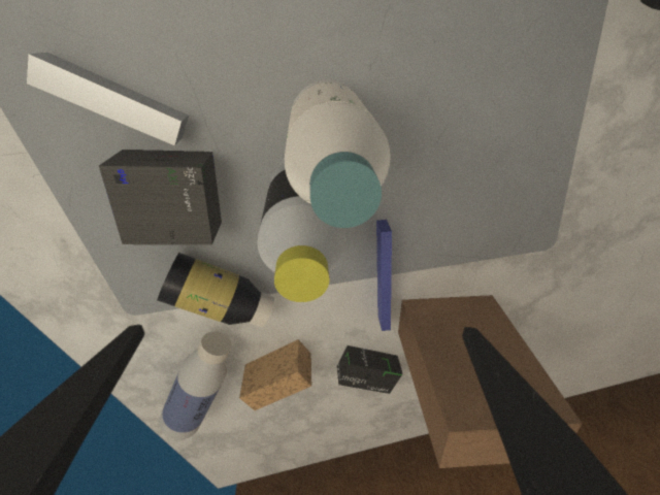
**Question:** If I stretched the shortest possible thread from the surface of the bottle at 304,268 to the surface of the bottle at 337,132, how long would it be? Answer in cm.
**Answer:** 0.6

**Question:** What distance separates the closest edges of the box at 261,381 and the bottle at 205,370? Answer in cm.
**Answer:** 1.9

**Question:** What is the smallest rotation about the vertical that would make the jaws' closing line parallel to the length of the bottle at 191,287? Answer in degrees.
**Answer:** 29

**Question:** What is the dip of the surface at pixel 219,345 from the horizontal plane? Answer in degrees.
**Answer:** 90

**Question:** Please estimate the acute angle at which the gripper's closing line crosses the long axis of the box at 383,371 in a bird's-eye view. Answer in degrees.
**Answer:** 19

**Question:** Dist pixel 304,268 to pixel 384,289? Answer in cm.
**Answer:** 15.7

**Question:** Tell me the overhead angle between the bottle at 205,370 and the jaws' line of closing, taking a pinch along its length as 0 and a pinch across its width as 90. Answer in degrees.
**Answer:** 63

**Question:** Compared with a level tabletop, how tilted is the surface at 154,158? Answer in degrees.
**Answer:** 90

